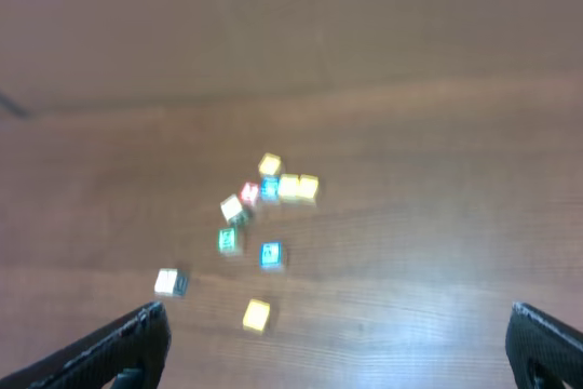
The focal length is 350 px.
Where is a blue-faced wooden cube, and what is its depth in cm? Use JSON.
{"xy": [270, 252], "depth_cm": 49.6}
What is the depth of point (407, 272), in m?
0.470
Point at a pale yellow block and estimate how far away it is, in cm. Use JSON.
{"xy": [256, 317], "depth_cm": 45.5}
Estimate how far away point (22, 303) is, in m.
0.586
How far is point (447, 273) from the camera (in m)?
0.457
